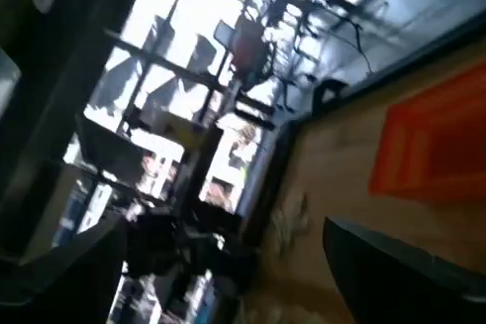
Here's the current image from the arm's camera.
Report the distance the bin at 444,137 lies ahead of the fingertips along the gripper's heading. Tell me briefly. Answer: Approx. 227 millimetres.
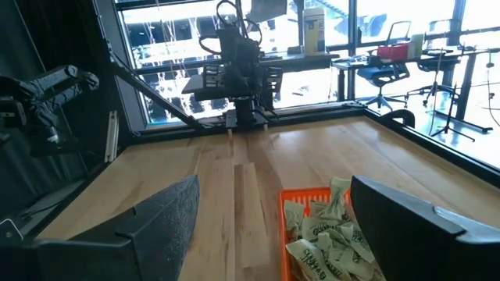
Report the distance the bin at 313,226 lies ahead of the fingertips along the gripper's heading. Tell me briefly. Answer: Approx. 148 millimetres.
